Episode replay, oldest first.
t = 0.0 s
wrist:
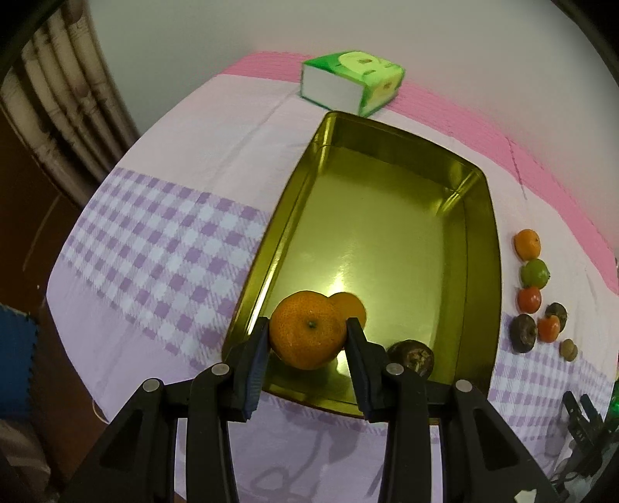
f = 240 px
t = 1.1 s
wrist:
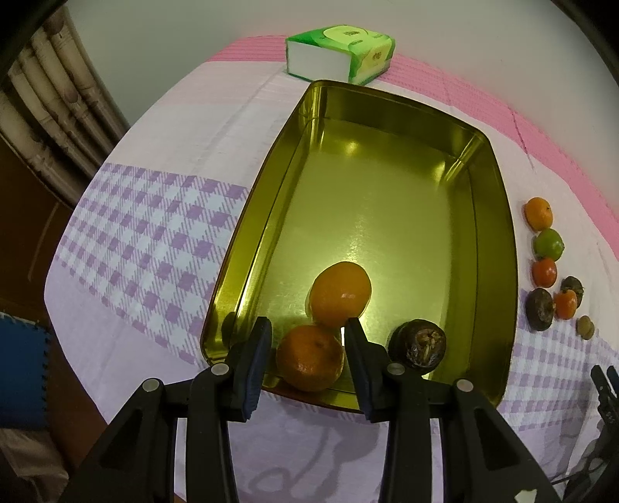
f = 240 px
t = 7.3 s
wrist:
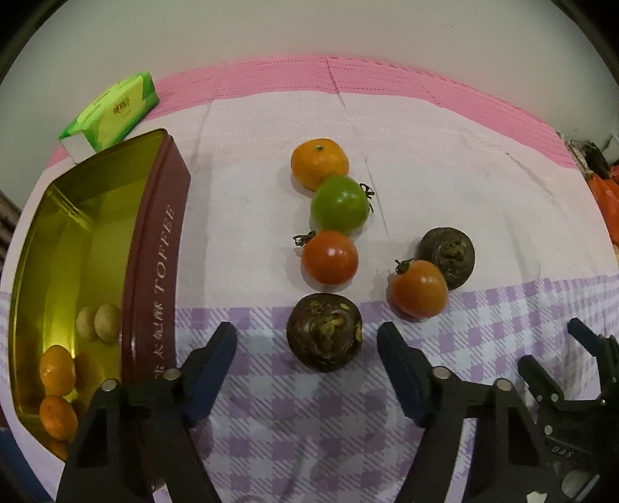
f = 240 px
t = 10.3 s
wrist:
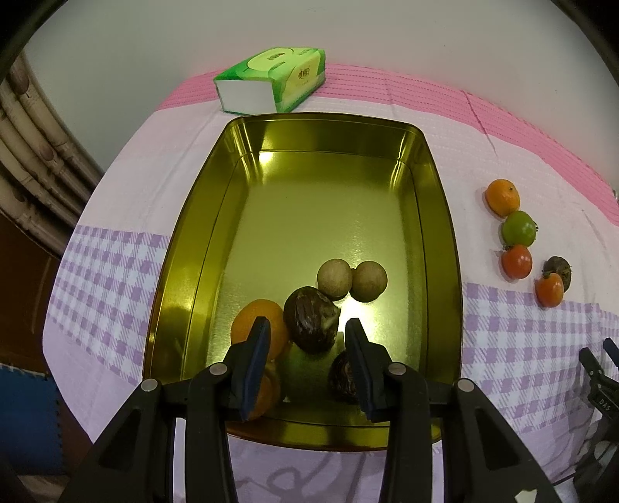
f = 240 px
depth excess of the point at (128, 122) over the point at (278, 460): 14.1 in
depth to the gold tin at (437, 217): 5.9 in
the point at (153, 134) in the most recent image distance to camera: 10.9 in
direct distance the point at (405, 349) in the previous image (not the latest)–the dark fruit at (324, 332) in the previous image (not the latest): 1.5 in
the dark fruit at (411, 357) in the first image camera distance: 5.7 in
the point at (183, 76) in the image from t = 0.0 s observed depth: 18.1 in
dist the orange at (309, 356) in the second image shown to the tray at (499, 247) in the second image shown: 6.2 in
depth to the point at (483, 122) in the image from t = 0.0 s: 12.5 in
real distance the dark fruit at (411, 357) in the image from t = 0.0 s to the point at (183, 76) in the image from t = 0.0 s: 31.7 in
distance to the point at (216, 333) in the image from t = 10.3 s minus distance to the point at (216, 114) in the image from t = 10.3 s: -4.4 in
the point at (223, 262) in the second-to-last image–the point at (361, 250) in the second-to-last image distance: 3.5 in
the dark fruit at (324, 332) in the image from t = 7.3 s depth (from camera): 4.3 in
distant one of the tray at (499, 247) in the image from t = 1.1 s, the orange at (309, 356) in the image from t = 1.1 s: the tray
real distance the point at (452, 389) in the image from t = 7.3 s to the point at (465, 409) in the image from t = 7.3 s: 0.4 in
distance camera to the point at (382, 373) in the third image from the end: 3.0 in
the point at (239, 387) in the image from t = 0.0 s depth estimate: 2.7 in
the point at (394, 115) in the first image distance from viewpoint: 11.2 in
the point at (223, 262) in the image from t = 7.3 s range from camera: 5.8 in
